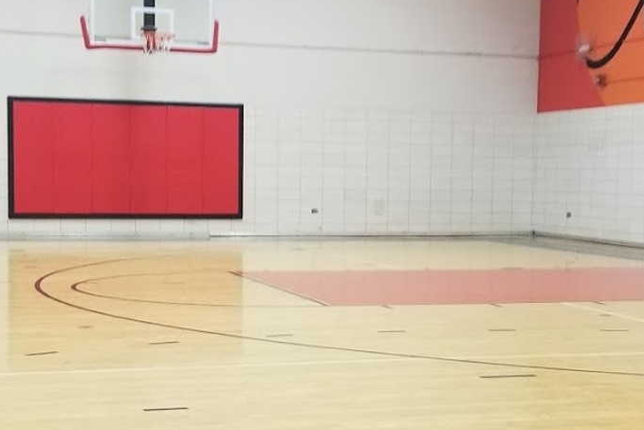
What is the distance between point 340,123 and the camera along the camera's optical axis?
1630cm

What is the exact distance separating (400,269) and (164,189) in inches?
225

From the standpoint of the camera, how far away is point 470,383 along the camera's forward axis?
186 inches

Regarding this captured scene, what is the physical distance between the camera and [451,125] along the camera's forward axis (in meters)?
16.9

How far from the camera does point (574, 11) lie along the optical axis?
16042 mm

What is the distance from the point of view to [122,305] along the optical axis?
24.6 feet

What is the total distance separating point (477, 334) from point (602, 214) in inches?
382

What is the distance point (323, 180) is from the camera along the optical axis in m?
16.2

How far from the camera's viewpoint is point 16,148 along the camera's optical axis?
14913 mm

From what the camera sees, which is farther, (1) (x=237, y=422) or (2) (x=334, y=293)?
(2) (x=334, y=293)

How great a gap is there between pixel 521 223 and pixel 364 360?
12312mm

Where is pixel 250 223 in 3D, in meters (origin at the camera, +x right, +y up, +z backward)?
(-1.07, -0.13, -15.91)

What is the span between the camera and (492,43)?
1700cm

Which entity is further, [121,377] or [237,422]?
[121,377]

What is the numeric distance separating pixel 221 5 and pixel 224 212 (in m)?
3.05

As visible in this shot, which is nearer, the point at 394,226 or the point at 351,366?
the point at 351,366

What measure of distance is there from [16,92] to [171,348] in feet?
33.4

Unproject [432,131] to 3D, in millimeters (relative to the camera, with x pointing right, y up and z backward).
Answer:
(1784, 1338, -16746)

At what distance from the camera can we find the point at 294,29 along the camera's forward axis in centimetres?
1602

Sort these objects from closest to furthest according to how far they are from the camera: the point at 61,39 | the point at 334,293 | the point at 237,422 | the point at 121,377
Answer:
the point at 237,422 → the point at 121,377 → the point at 334,293 → the point at 61,39

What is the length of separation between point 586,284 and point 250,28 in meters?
8.07

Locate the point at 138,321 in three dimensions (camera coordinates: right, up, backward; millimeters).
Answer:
(-1168, -677, -6677)

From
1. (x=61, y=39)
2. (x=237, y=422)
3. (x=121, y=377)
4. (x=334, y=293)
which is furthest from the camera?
(x=61, y=39)
